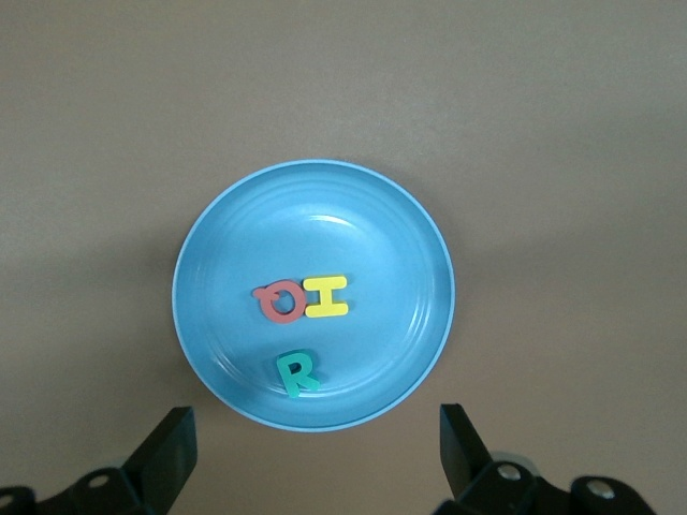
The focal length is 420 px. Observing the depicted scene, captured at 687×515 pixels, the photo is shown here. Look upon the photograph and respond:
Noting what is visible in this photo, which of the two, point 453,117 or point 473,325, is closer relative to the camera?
point 453,117

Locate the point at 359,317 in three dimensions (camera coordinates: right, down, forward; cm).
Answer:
(1.0, 4.4, 31.6)

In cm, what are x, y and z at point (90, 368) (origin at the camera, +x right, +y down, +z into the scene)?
(-18.9, 8.1, 30.5)

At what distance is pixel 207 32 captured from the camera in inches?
10.95

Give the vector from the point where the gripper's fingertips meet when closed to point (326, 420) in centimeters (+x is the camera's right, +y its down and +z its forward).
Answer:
(-0.3, 6.1, 14.8)

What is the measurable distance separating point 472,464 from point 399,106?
250 mm

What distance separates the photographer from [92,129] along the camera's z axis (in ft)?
0.918

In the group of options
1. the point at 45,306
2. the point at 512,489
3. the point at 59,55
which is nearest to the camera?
the point at 512,489

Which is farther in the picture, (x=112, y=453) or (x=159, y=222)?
(x=112, y=453)

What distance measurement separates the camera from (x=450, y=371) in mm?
338

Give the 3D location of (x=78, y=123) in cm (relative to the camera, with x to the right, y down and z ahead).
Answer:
(-18.0, -9.2, 27.8)

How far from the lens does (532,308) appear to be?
1.104 ft

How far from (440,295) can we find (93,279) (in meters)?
0.251

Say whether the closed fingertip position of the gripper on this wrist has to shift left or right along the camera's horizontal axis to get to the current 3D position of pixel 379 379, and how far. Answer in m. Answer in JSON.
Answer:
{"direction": "right", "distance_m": 0.037}

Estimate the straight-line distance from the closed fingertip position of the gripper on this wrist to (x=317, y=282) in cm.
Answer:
14.5

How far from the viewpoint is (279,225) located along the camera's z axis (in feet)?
0.979

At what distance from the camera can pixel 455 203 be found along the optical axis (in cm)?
31.6

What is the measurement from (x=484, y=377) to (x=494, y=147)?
0.184m

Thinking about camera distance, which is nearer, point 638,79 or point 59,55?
point 59,55

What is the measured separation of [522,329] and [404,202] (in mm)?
150

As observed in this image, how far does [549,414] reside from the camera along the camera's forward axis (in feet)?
1.162

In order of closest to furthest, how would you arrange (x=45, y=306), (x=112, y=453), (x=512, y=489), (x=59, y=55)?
(x=512, y=489), (x=59, y=55), (x=45, y=306), (x=112, y=453)

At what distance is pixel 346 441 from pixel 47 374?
0.759 feet

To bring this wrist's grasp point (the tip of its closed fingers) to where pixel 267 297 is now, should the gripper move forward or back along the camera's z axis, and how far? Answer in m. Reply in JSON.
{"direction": "forward", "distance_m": 0.136}

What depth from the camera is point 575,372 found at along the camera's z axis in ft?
1.149

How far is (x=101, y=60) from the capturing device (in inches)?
10.77

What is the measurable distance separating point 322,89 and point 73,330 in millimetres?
251
